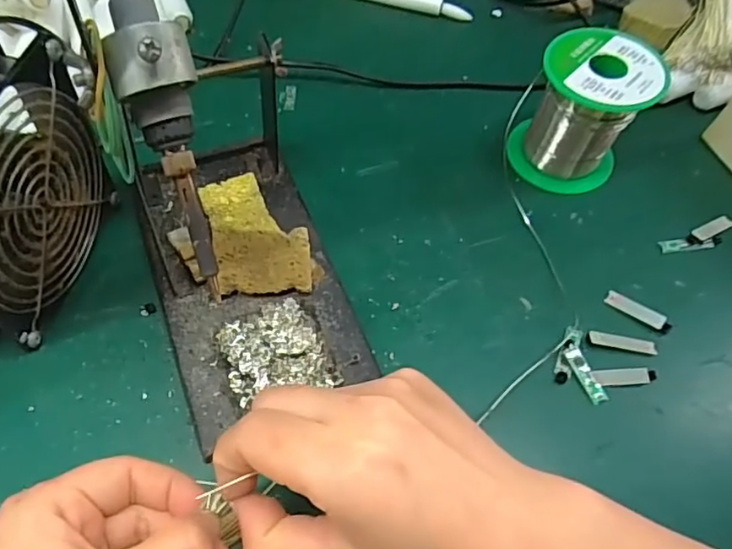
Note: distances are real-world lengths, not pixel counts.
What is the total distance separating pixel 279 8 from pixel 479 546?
0.419 m

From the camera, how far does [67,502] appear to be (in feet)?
0.605

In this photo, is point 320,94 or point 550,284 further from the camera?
point 320,94

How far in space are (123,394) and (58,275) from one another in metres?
0.078

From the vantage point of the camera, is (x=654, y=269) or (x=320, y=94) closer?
(x=654, y=269)

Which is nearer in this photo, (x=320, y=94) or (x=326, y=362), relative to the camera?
(x=326, y=362)

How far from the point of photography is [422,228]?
36.9 cm

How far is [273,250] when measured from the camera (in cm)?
32.1

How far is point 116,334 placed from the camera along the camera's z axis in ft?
1.002

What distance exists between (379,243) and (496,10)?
0.786ft

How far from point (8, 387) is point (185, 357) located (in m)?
0.097

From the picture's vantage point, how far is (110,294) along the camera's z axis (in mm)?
318

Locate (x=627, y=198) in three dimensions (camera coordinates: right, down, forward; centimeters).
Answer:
(16.2, -4.5, 39.7)

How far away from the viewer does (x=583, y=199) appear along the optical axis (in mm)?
395

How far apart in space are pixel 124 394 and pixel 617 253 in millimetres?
300

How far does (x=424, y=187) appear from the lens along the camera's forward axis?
384 millimetres

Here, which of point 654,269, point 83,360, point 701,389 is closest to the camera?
point 83,360

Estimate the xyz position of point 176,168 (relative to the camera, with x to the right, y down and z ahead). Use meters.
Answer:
(-0.074, -0.041, 0.218)

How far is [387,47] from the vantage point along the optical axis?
1.486ft

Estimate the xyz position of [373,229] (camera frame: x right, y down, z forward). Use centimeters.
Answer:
(0.3, -2.7, 36.6)

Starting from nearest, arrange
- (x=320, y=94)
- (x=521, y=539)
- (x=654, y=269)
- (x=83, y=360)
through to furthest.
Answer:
(x=521, y=539) < (x=83, y=360) < (x=654, y=269) < (x=320, y=94)

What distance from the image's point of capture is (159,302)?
31.4 centimetres

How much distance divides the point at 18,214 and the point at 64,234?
0.139 ft
